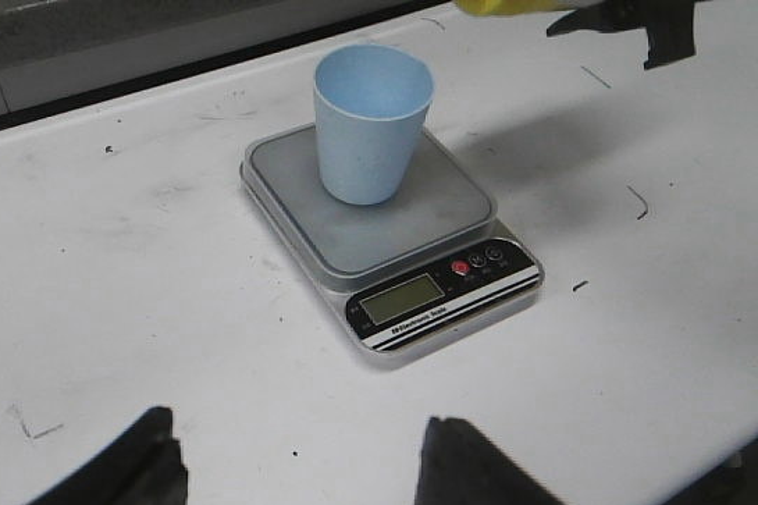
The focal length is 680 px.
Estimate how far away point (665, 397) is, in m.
0.431
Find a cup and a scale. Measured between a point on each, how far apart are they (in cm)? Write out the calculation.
Cup: pixel (372, 123), depth ≈ 39.5 cm
Scale: pixel (445, 224), depth ≈ 46.4 cm
Difference across the image ≈ 7.6 cm
Depth difference = 46.4 − 39.5 = 6.9 cm
Straight-line distance = √(difference across the image² + depth difference²) = √(7.6² + 6.9²) = 10.3 cm
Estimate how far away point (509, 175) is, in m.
0.552
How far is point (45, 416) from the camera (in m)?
0.402
